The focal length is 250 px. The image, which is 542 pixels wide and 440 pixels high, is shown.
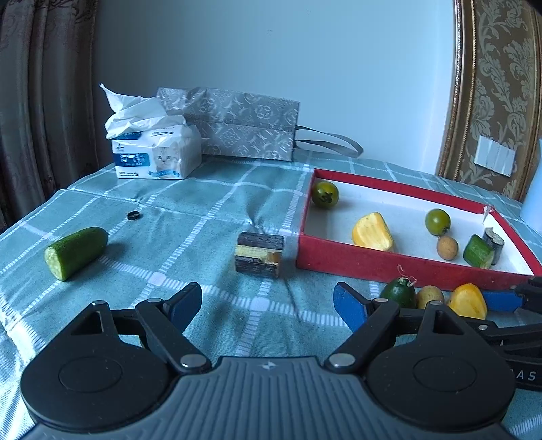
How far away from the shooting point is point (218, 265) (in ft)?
0.695

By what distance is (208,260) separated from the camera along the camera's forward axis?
21.9 cm

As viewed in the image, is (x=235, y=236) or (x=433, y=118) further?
(x=433, y=118)

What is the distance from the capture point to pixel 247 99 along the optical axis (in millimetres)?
426

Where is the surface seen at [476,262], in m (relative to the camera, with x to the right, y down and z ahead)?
(0.232, 0.041, 0.210)

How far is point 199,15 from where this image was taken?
58.2 cm

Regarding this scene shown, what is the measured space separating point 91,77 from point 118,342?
112.7cm

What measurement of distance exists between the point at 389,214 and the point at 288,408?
1.035ft

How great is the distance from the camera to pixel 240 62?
2.142ft

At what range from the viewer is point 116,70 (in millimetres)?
700

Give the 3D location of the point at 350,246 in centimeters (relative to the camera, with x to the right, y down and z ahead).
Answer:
(6.3, 1.6, 18.8)

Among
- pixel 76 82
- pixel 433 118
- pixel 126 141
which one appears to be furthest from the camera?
pixel 76 82

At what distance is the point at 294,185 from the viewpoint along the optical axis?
14.83 inches

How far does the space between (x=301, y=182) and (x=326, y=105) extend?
0.421 metres

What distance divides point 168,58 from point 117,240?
745 millimetres

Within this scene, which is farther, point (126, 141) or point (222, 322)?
point (126, 141)

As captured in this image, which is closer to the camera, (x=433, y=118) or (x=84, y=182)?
(x=84, y=182)

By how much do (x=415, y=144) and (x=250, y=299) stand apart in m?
0.739

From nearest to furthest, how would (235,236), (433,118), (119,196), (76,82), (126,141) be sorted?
1. (235,236)
2. (119,196)
3. (126,141)
4. (433,118)
5. (76,82)

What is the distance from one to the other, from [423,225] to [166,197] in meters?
0.343

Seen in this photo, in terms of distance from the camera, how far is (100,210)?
27.5 centimetres

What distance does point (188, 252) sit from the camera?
22.7 cm

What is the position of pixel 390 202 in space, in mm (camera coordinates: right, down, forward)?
(177, -34, 339)
